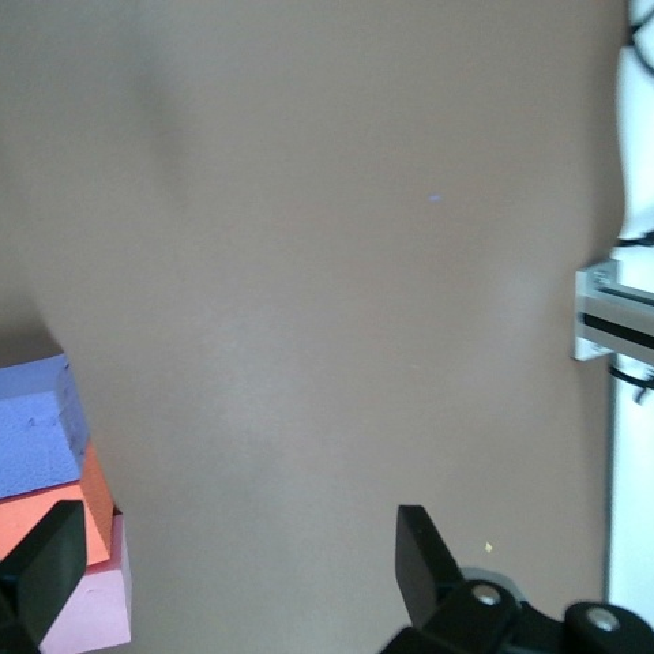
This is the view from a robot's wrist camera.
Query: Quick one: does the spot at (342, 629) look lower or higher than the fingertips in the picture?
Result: lower
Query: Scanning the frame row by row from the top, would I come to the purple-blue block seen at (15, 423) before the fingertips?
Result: yes
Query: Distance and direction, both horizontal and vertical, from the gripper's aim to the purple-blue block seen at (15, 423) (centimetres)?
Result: left: 13.2 cm and up: 0.2 cm
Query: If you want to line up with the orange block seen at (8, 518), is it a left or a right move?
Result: left
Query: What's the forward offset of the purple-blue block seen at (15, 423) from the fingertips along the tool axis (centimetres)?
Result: roughly 12.4 cm
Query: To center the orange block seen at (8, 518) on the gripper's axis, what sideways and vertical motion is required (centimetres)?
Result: left: 14.4 cm and down: 5.7 cm
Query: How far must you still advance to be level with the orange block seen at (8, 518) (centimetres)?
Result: roughly 13.5 cm
